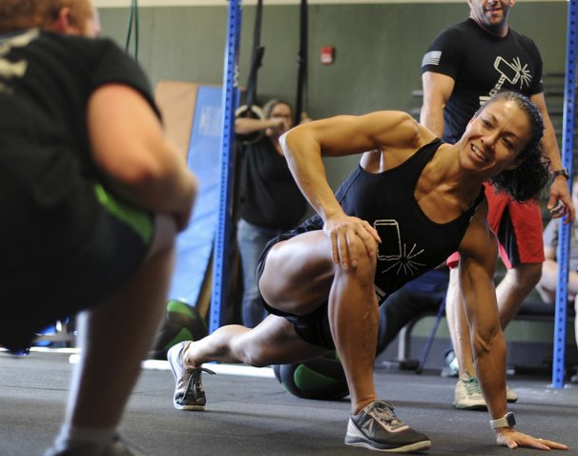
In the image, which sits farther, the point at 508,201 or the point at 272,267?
the point at 508,201

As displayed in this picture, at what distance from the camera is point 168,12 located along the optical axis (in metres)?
7.03

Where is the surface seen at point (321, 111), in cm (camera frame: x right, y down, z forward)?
(22, -79, 664)

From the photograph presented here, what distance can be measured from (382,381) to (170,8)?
3.46m

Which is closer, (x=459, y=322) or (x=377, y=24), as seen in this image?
(x=459, y=322)

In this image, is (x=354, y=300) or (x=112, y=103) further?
(x=354, y=300)

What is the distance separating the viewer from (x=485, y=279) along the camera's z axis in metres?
2.37

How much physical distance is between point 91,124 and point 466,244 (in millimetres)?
1371

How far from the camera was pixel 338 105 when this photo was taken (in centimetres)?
661

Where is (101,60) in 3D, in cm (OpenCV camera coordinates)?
(-24, -21, 126)

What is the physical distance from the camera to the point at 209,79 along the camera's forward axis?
22.6ft

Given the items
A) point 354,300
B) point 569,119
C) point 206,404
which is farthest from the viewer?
point 569,119

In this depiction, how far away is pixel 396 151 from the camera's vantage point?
2407mm

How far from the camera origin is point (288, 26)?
21.9ft

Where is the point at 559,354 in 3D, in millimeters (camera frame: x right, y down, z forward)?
(1266, 592, 4619)

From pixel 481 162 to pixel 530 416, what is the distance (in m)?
1.17

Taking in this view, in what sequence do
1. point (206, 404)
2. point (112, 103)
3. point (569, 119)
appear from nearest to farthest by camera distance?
point (112, 103) → point (206, 404) → point (569, 119)

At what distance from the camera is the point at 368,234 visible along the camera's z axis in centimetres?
216

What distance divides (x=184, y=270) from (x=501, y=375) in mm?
4251

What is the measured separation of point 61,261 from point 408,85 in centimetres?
548

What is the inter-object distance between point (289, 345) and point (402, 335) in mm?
3534

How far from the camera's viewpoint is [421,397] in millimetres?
3841

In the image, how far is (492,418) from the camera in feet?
7.66
